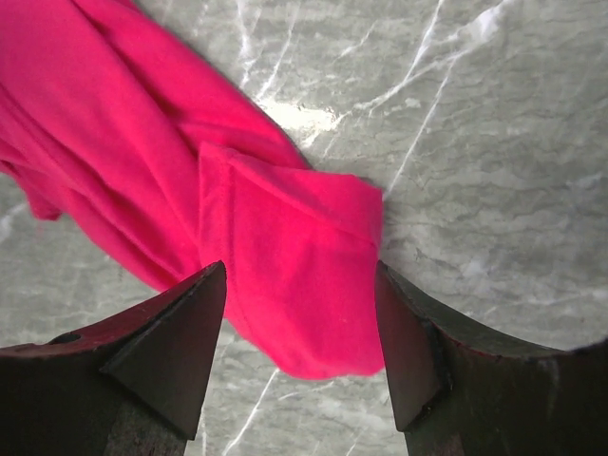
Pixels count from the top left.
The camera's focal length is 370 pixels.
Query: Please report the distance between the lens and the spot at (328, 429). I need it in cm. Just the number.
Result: 27.2
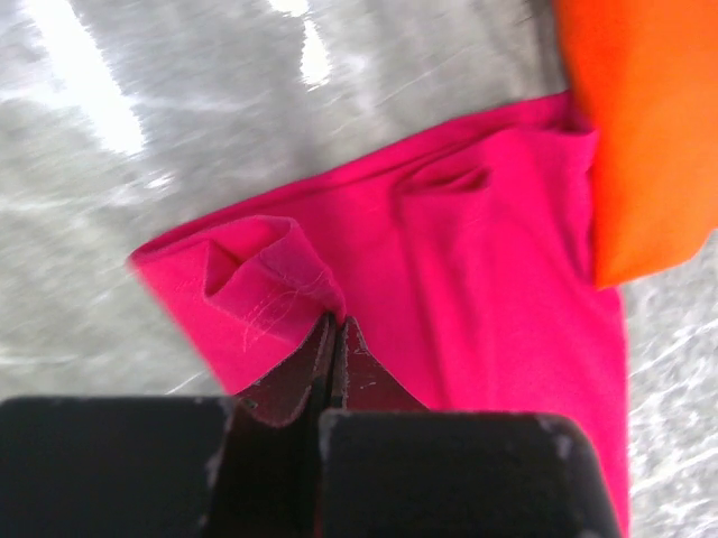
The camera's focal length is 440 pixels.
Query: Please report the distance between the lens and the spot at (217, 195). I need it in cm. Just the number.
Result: 16.9
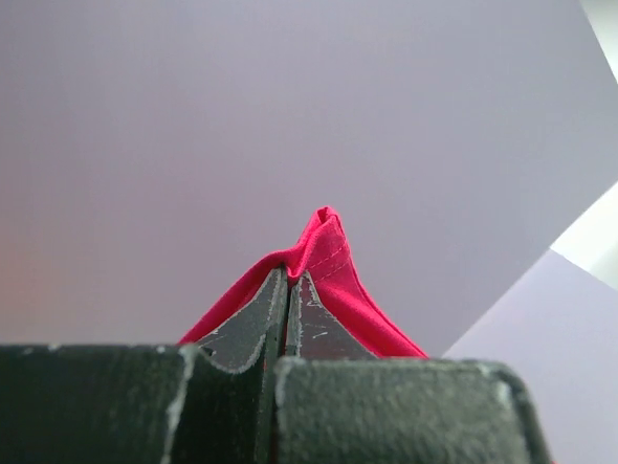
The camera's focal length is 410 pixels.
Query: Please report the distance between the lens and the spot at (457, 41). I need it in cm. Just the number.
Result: 71.3
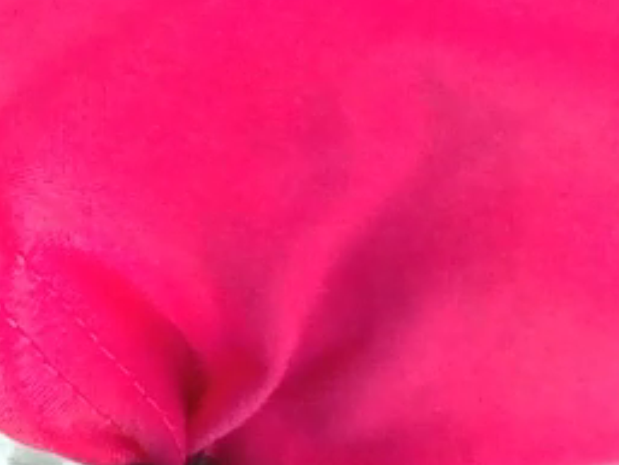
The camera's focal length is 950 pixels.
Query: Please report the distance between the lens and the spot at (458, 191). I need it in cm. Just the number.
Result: 13.6
